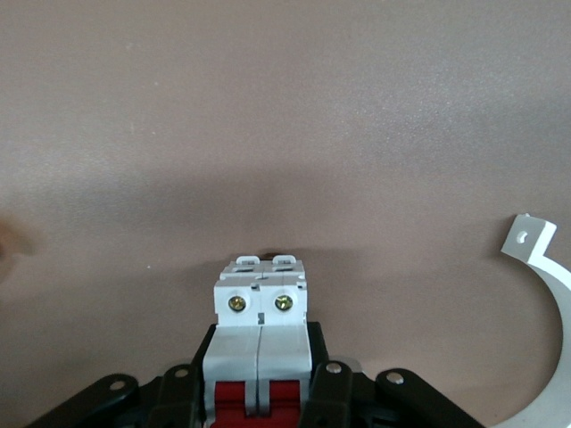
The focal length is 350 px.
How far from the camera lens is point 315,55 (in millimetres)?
162

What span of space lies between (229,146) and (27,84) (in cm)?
10.5

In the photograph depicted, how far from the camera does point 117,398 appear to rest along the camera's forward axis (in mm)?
102

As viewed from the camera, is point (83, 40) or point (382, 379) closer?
point (382, 379)

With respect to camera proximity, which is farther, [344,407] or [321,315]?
[321,315]

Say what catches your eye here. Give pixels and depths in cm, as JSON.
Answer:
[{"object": "breaker", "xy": [260, 304], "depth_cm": 13.4}]

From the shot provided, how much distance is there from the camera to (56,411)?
0.314 feet

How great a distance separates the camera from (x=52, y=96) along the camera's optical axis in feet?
0.558

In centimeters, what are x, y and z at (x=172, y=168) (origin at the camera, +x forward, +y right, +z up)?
(17.4, -5.8, 2.3)

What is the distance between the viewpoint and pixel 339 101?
0.165 metres

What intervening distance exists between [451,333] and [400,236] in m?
0.061

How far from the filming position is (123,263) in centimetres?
18.3

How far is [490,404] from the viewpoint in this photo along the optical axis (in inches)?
7.42

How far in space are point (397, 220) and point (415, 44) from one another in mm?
84

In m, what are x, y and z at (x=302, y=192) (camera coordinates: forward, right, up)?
(0.173, 0.008, 0.012)

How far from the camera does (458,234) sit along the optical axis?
174 mm

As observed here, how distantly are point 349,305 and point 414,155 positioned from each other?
8.3cm
